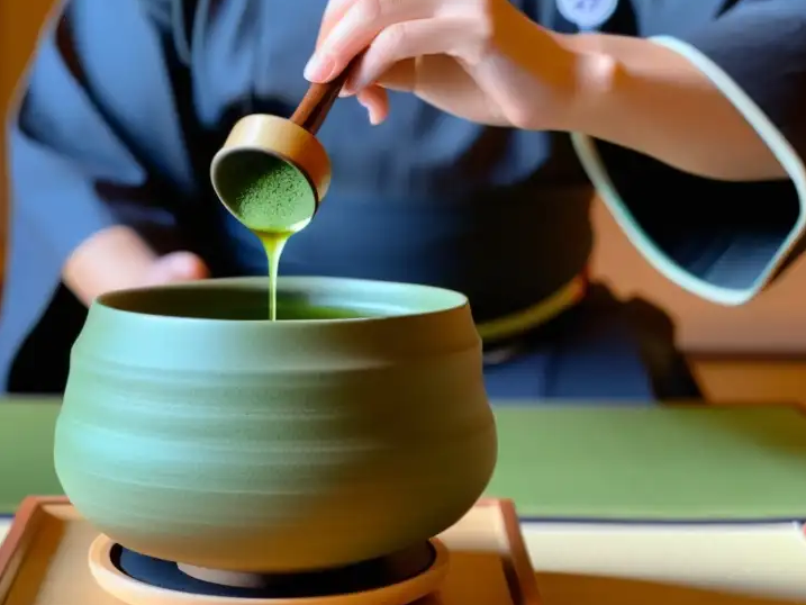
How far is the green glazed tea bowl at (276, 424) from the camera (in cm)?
49.8
